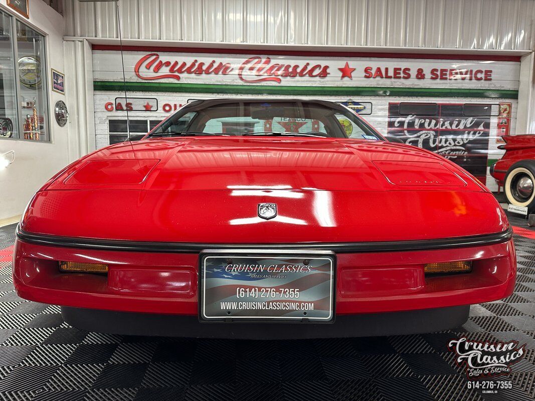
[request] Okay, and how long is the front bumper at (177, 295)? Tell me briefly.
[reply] The longest visible dimension of the front bumper at (177, 295) is 1.49 m.
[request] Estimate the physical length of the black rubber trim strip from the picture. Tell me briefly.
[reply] The physical length of the black rubber trim strip comes to roughly 1.47 m.
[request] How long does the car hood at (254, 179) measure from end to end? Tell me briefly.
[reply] Measured end to end, the car hood at (254, 179) is approximately 1.46 m.
